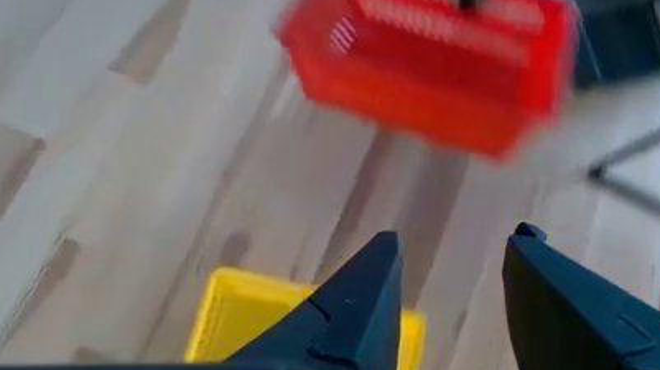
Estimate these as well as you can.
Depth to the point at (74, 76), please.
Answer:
The point at (74, 76) sits about 43.7cm away.
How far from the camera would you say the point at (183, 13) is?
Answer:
46.1cm from the camera.
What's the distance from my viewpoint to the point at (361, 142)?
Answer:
Looks like 46.3cm.
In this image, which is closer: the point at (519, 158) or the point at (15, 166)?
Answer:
The point at (15, 166), it seems.
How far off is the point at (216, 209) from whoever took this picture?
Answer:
Its depth is about 43.3cm.
